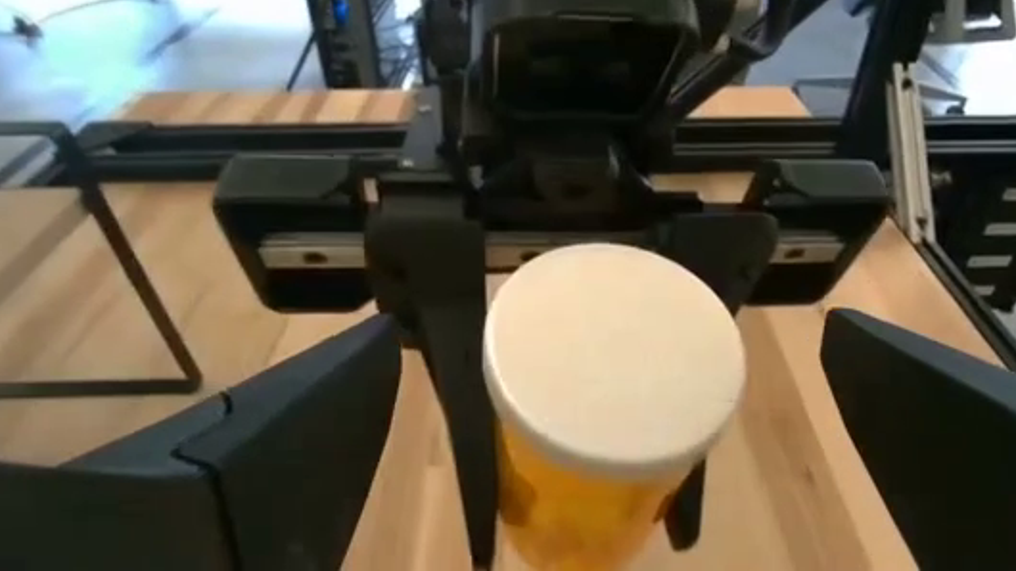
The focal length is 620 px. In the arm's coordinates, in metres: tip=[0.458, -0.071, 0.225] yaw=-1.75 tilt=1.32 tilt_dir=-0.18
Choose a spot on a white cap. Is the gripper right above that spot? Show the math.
White cap: at (614, 347)
Going straight down, the gripper lands at: (612, 340)
Gap right in the image ≈ -0.001 m
Gap up in the image ≈ -0.007 m
Image right, in the arm's axes = (cos(yaw), sin(yaw)) = (cos(-1.75), sin(-1.75)) = (-0.178, -0.984)
Image up, in the arm's axes = (-sin(yaw), cos(yaw)) = (0.984, -0.178)
Move = gap right × image right + gap up × image up = -0.001 × (-0.178, -0.984) + (-0.007) × (0.984, -0.178) = (-0.007, 0.002) m
Goal = tip + move = (0.458, -0.071) + (-0.007, 0.002) = (0.451, -0.069) m
Length of the move = √((-0.007)² + 0.002²) = 0.007 m
Lined up (within 0.02 m)? 0.007 < 0.02, so yes
